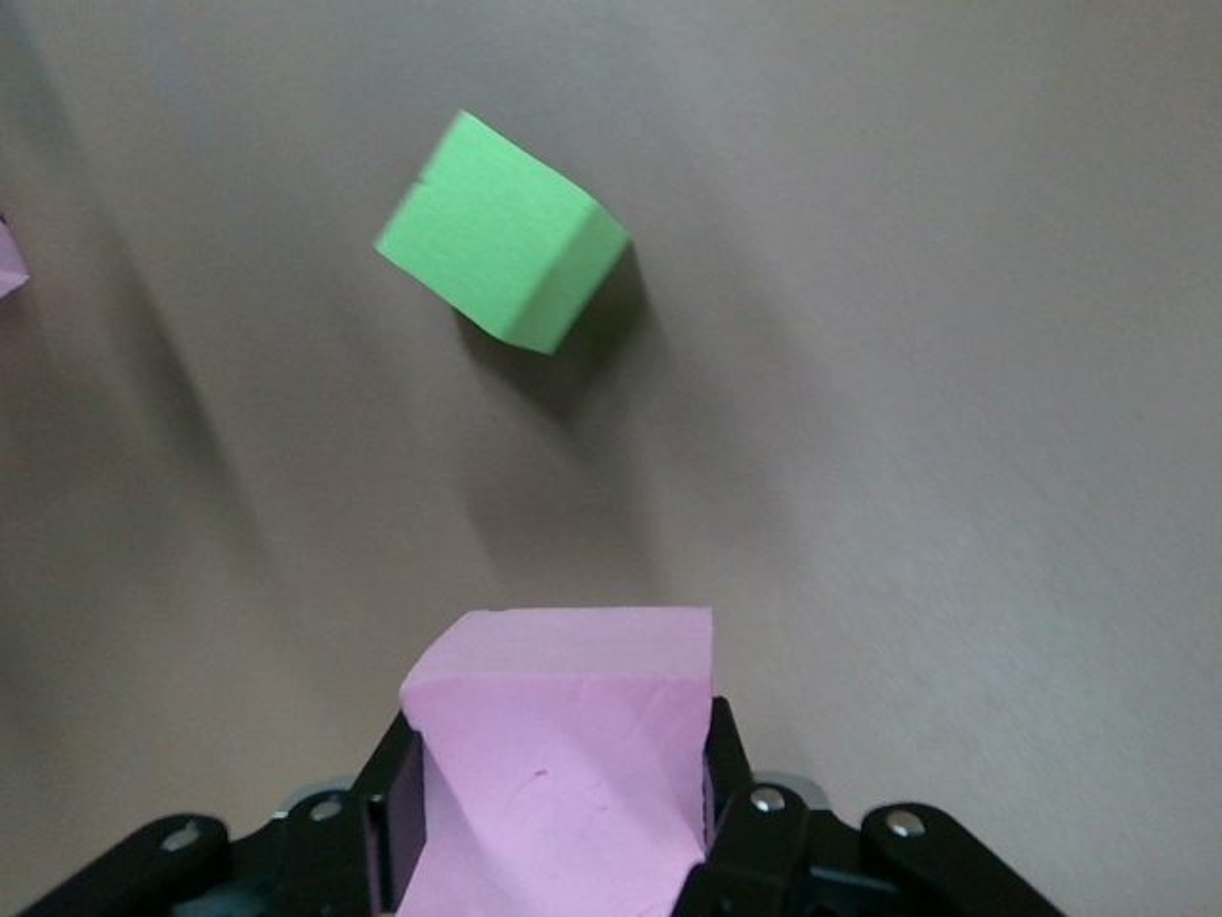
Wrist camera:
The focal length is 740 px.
Is `depth(the pink block located at (566, 767)) - depth(the green block located at (503, 234))` negative or positive?
negative

In a y-up frame laid over the photo, is the y component of the offset vector from the pink block located at (566, 767) toward the green block located at (503, 234) negative or positive?
positive

